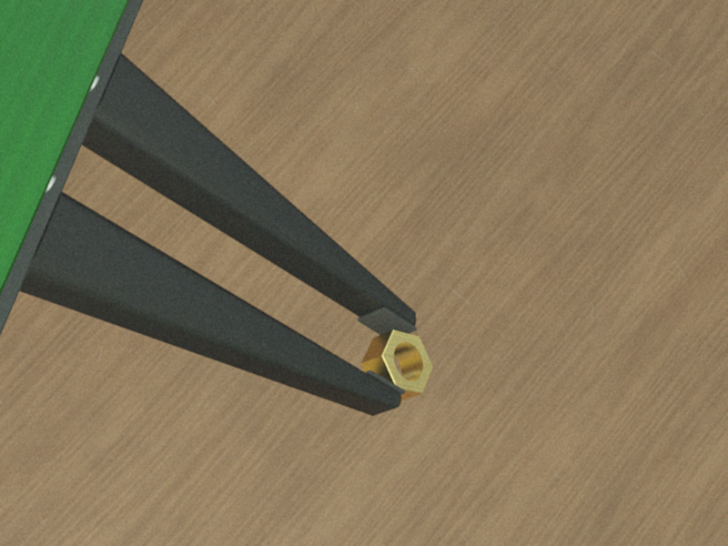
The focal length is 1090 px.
The depth at the point at x=632, y=306 is 539 millimeters.
The depth of the point at x=108, y=12 is 293 millimeters.
Relative to the camera, the point at x=35, y=146 sits at a depth of 265 millimeters.
Comparing the nut near x=408, y=359 with the point at x=625, y=236, the object at greater depth is the point at x=625, y=236.
Seen from the camera, the point at x=166, y=260 lies at a depth of 292 millimeters.
From the lens, the point at x=305, y=207 is about 558 millimeters away.
The point at x=457, y=265 sits 547 millimeters from the camera.
